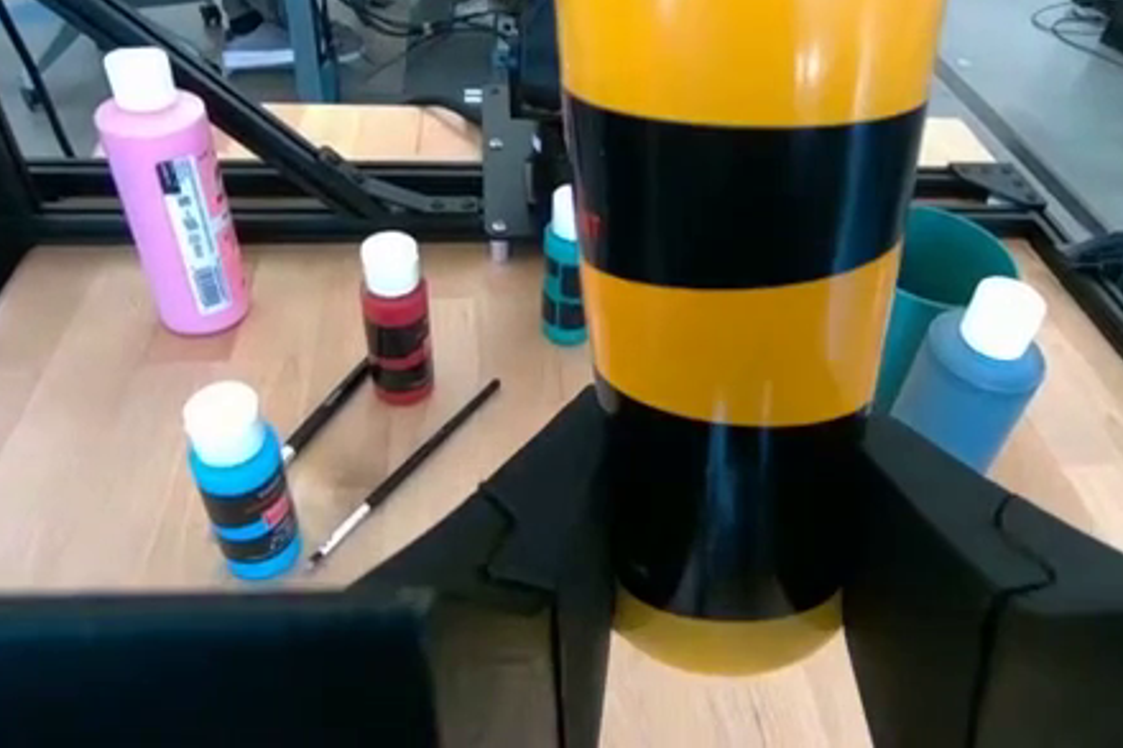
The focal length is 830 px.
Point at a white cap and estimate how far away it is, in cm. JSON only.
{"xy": [1004, 312], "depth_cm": 33.0}
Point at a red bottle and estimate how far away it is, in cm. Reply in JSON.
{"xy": [391, 279], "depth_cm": 41.0}
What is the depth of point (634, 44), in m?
0.067
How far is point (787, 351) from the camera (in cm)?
7.6
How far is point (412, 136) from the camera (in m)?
0.670
